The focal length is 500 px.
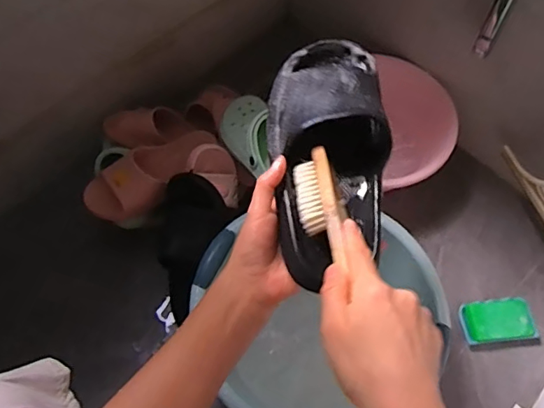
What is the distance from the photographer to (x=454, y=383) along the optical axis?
0.83 m

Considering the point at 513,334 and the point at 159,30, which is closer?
the point at 513,334

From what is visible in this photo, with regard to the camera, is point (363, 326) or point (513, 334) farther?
point (513, 334)

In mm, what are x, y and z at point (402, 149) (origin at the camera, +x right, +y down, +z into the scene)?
(263, -109, 1013)

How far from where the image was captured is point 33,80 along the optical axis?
807 millimetres

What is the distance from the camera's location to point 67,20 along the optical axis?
780mm

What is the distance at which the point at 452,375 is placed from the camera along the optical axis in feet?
2.72

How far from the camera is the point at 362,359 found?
1.062ft

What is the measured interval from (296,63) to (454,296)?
1.954ft

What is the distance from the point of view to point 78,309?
91.9cm

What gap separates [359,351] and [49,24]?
68.9cm

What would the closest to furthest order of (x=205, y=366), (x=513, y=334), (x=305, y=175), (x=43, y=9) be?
(x=205, y=366) → (x=305, y=175) → (x=43, y=9) → (x=513, y=334)

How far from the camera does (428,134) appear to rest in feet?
3.22

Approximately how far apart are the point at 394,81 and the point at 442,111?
0.436ft

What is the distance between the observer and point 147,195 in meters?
0.86

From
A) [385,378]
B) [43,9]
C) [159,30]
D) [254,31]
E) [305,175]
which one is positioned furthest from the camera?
[254,31]

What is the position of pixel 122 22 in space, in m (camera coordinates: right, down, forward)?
(-0.263, -0.318, 0.878)

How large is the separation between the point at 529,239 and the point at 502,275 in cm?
10.1

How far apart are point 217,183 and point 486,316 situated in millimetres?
517

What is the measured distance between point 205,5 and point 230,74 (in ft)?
0.84

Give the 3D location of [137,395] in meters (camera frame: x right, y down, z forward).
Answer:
(-0.108, 0.155, 0.404)

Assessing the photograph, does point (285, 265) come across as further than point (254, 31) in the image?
No

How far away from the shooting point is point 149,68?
1.03m
